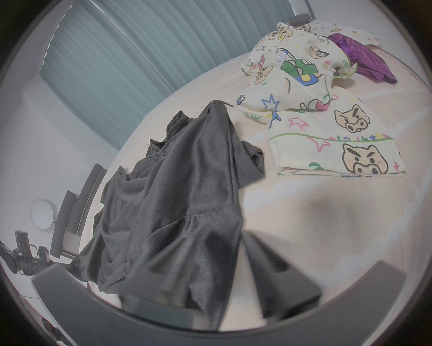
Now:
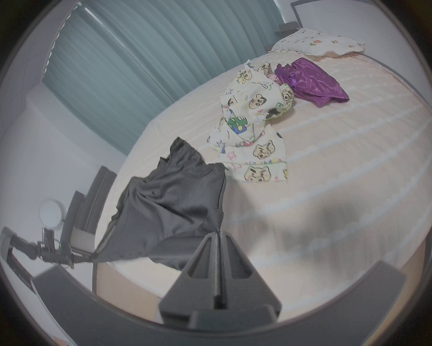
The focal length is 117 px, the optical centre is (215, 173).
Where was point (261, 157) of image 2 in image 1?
[352, 129]
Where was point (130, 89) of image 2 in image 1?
[128, 80]
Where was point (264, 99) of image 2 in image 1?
[324, 53]
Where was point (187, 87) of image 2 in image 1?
[189, 77]
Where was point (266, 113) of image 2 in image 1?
[333, 69]
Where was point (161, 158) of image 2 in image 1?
[152, 142]
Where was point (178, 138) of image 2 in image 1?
[180, 112]
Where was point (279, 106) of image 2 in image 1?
[345, 65]
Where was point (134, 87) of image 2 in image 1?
[132, 78]
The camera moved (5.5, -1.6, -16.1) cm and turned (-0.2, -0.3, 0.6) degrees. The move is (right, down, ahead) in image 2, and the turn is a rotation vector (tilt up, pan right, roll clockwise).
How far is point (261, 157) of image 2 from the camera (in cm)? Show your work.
In image 1: (352, 129)
Lens distortion: too large to triangulate
Estimated depth ≈ 23.3 cm
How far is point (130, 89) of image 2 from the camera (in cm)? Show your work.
In image 1: (128, 80)
Lens distortion: too large to triangulate
Estimated depth ≈ 114.5 cm
